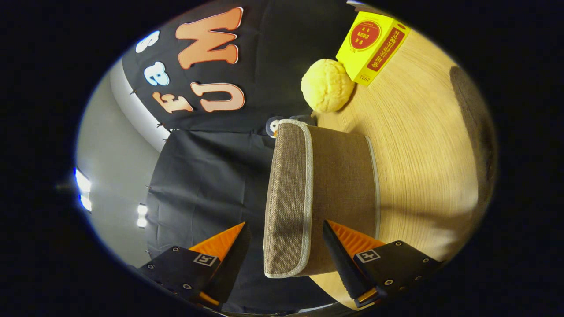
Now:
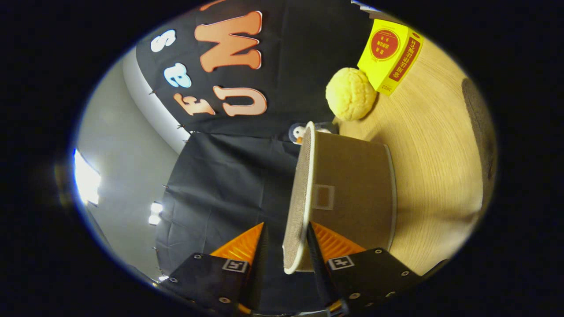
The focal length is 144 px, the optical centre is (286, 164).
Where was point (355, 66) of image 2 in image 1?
[333, 57]
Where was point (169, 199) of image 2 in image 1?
[153, 200]
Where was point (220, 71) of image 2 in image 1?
[198, 67]
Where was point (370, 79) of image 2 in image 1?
[347, 69]
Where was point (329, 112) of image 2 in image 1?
[307, 105]
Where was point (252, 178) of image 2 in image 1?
[233, 174]
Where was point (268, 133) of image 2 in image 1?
[247, 128]
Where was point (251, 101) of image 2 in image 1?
[229, 96]
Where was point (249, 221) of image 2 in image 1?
[232, 218]
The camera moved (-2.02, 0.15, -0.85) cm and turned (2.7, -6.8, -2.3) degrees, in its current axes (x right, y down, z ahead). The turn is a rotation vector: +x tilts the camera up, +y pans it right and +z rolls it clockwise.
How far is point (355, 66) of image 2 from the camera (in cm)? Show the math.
Match in image 1: (333, 57)
Lens distortion: too large to triangulate
Depth by eye ≈ 38.5 cm
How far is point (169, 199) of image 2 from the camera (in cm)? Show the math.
Match in image 1: (153, 200)
Lens distortion: too large to triangulate
Depth by eye ≈ 88.2 cm
